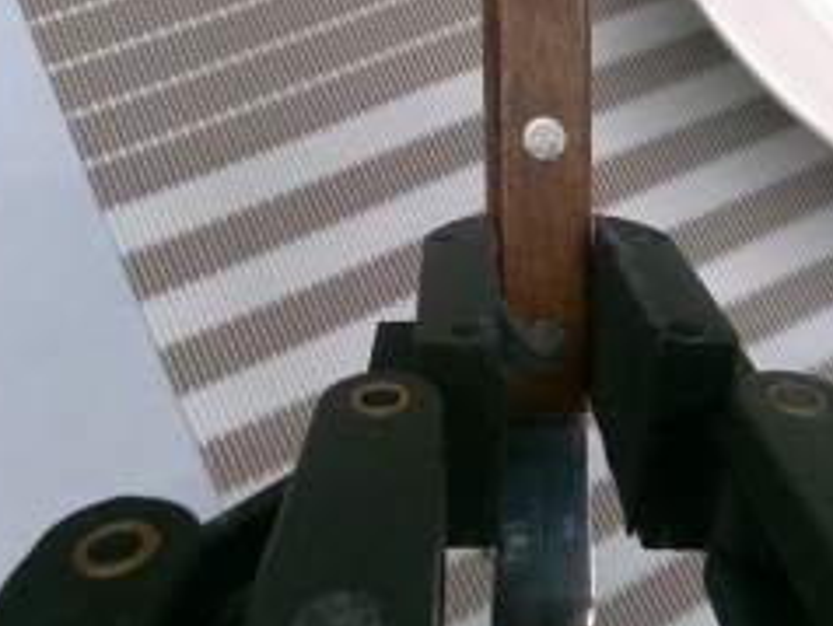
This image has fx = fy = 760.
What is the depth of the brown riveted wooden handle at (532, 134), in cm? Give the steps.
Actual span ~ 1.3 cm
Edges: (488, 135), (589, 133)
Span in pixels = sqrt((589 - 488)**2 + (135 - 133)**2) = 101 px
Depth = focal length * actual span / span in pixels = 760 * 1.3 / 101 = 9.8 cm
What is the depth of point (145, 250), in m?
0.17
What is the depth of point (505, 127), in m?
0.10
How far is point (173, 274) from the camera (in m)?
0.17
